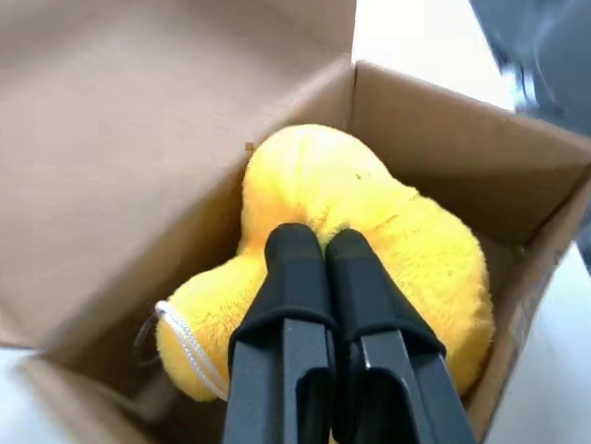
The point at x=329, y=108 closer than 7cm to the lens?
no
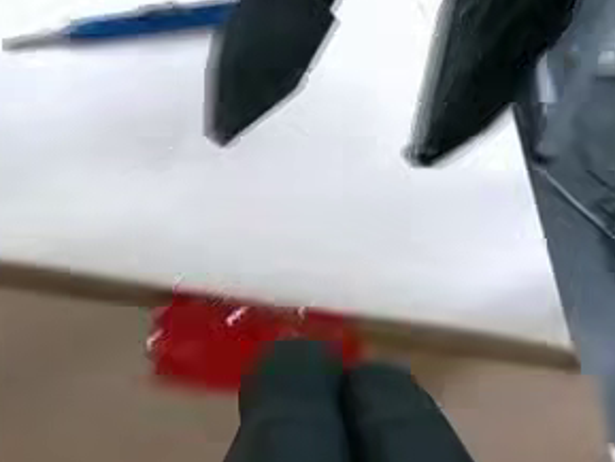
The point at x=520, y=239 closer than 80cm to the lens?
yes
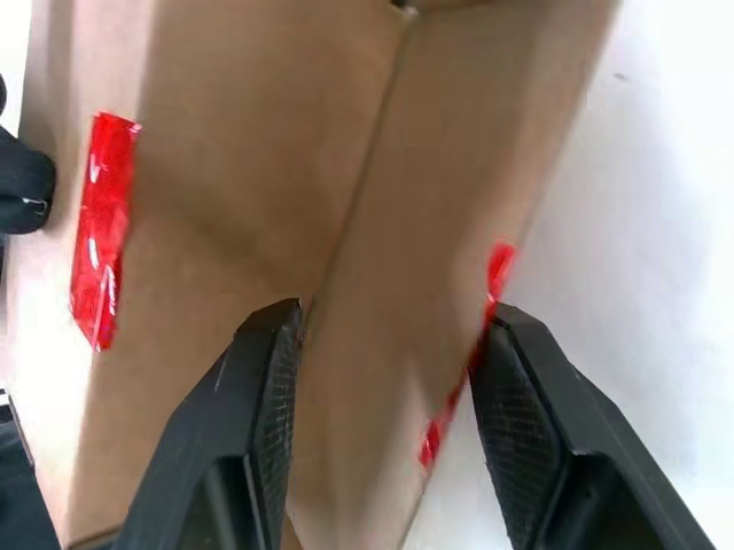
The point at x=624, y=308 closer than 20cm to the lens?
yes
